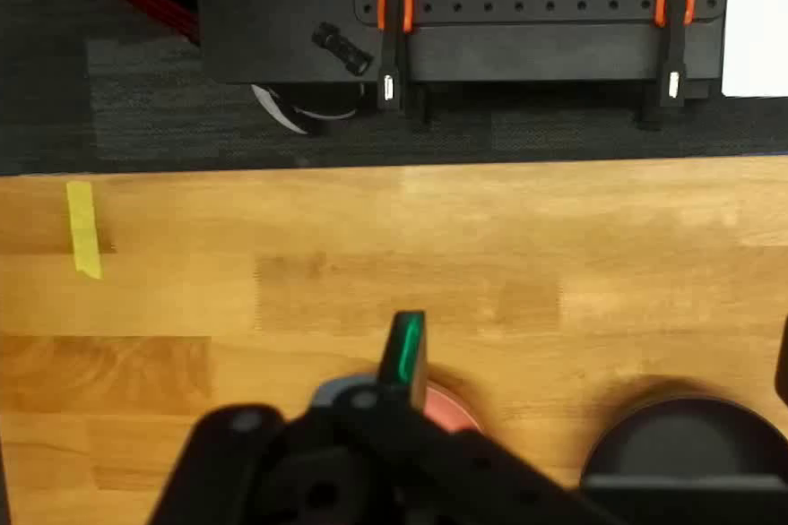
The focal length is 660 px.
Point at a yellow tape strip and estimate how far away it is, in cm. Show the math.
Position in the image: (80, 193)
Opposite edges: (78, 181), (89, 275)
Span in the image = √((89 − 78)² + (275 − 181)²) = 95 px
Real span ≈ 8.8 cm
Distance = focal length × real span ÷ span in the image = 660 × 8.8 ÷ 95 = 61.1 cm
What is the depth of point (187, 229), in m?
0.599
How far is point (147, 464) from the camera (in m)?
0.640
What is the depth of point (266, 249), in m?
0.592
